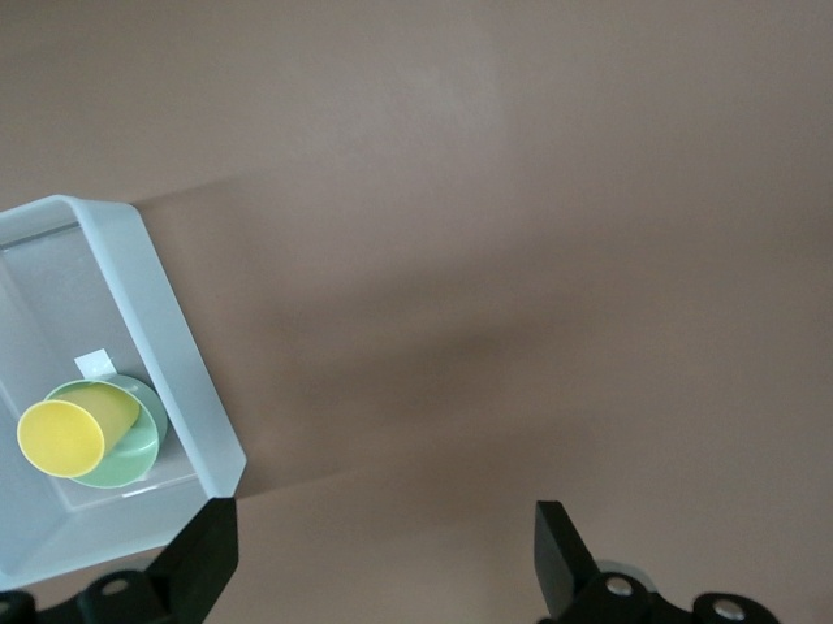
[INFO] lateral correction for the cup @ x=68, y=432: Left
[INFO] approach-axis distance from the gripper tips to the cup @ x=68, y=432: 0.293 meters
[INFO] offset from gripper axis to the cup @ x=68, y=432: Left 0.316 meters, down 0.070 meters
